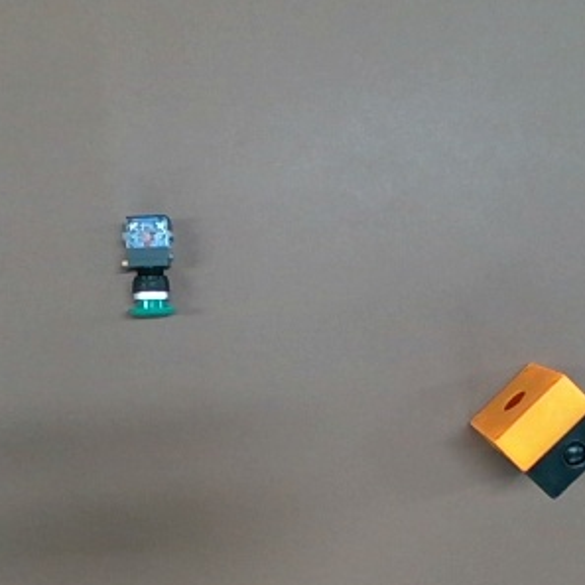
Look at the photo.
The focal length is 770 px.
Query: How wide does the hand have to open to take the orange block in cm? Return JSON.
Result: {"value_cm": 7.0}
Query: For this image, determine the depth of the orange block. (Unit: cm) Return JSON.
Result: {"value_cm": 55.7}
